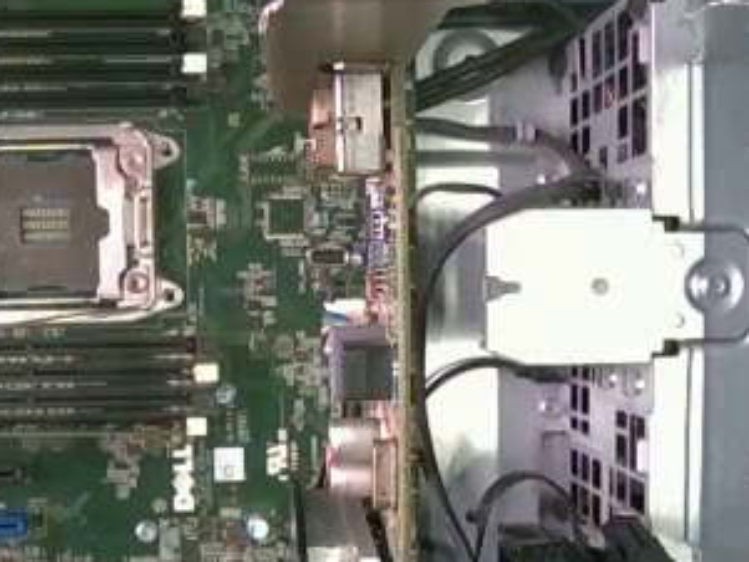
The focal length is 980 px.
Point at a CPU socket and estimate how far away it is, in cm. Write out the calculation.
Pixel: (43, 205)
Opposite edges: (43, 125), (49, 321)
Span in the image = √((49 − 43)² + (321 − 125)²) = 196 px
Real span ≈ 7.5 cm
Depth = focal length × real span ÷ span in the image = 980 × 7.5 ÷ 196 = 37.5 cm
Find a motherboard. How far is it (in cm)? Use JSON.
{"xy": [21, 279], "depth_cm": 37.6}
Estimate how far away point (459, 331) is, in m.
0.394
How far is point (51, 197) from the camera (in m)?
0.374
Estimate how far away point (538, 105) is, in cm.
40.2
